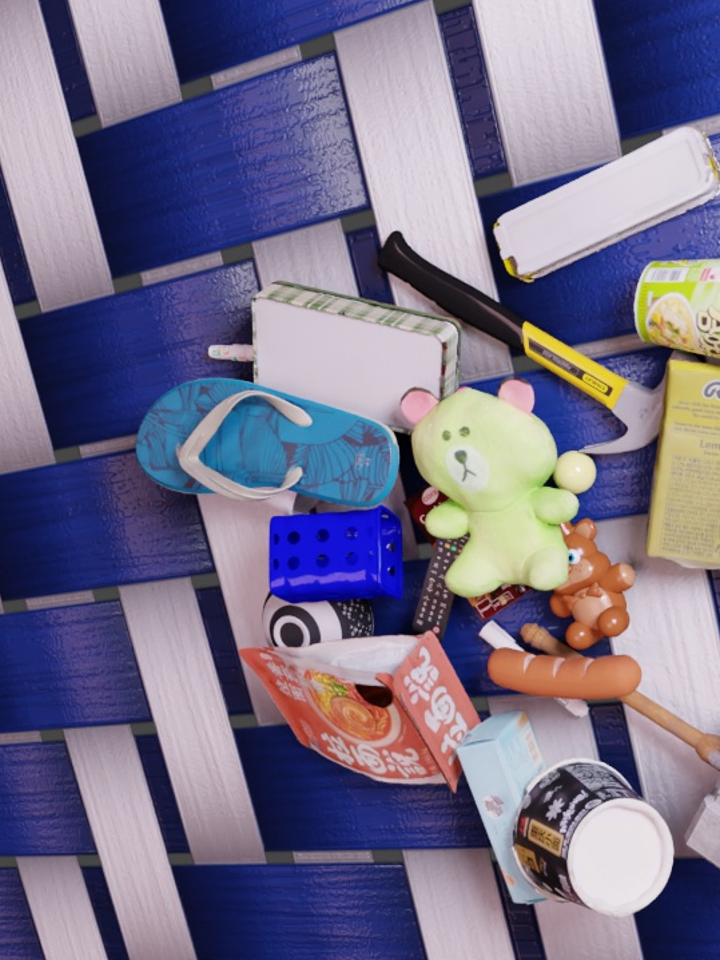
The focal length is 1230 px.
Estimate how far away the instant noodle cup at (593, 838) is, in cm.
114.1
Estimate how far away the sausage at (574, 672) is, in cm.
114.8
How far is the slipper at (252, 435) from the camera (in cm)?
117.2
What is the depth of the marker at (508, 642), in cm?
121.4
